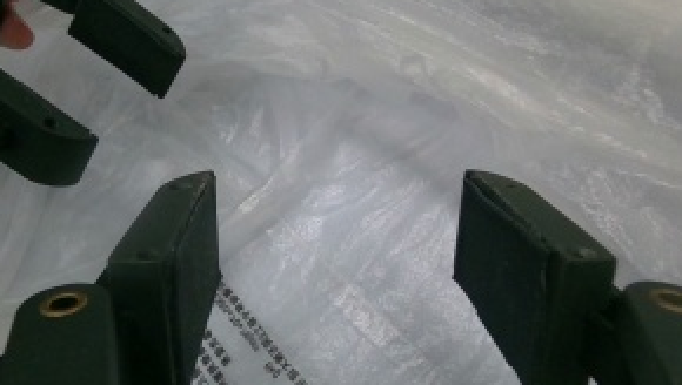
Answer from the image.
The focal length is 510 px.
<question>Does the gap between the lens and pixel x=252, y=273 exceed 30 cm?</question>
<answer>no</answer>
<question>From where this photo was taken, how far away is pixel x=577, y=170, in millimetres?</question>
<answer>about 162 mm</answer>
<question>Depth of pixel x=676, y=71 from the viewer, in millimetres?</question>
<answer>about 169 mm</answer>
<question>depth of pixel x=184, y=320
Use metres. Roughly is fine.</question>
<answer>about 0.07 m</answer>
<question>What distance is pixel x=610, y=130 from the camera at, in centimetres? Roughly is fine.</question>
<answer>about 17 cm</answer>
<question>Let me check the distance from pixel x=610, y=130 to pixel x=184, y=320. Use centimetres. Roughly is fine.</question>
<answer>about 15 cm</answer>
